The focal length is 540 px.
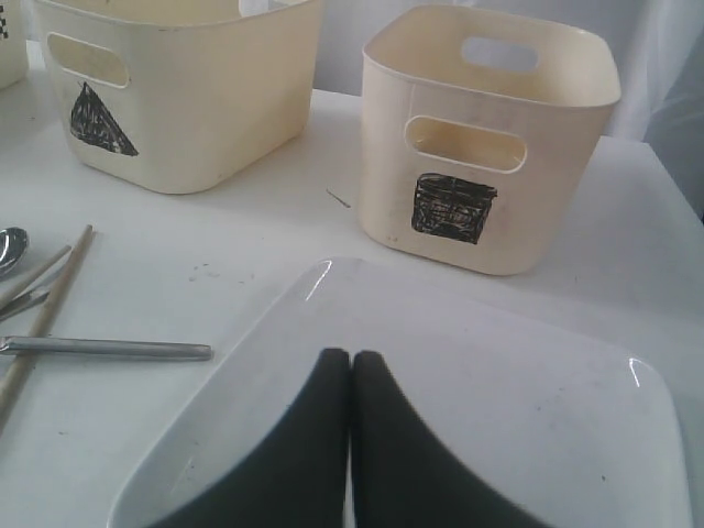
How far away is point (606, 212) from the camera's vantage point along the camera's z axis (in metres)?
0.535

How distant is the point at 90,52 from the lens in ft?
1.457

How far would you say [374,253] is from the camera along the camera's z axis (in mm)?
440

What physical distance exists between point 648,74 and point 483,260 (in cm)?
53.0

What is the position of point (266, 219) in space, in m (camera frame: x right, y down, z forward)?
(-0.072, -0.019, 0.467)

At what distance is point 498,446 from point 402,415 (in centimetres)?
23.6

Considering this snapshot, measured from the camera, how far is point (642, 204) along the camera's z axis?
55.9cm

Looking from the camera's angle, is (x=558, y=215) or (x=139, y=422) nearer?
(x=139, y=422)

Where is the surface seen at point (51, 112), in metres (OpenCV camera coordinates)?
(-0.329, -0.142, 0.602)

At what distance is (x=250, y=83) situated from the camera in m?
0.472

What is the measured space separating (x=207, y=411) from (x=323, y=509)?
250mm

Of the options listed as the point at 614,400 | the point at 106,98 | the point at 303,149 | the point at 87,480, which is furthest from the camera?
the point at 303,149

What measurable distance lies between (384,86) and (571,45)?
257mm

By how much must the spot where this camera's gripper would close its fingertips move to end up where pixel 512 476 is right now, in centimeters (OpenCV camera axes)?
(8.4, 9.0, 16.3)

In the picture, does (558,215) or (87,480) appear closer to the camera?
(87,480)

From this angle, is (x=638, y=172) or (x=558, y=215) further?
(x=638, y=172)

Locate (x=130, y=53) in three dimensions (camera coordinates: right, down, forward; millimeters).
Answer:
(-157, -135, 391)

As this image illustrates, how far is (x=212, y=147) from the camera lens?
0.471 metres

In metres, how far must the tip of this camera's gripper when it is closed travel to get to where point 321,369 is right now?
0.018

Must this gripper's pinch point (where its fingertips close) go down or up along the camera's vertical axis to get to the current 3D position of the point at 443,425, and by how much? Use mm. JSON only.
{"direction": "down", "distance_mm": 71}

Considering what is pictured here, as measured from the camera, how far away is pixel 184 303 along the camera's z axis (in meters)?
0.369

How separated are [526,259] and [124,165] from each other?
1.133 ft

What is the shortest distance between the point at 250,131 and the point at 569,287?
1.024ft

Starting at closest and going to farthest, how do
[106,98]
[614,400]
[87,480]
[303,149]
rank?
[87,480], [614,400], [106,98], [303,149]

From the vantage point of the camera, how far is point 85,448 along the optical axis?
0.274 meters

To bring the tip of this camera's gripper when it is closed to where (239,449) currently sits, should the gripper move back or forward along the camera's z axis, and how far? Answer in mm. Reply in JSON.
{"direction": "forward", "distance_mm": 161}

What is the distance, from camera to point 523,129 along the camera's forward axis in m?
0.335
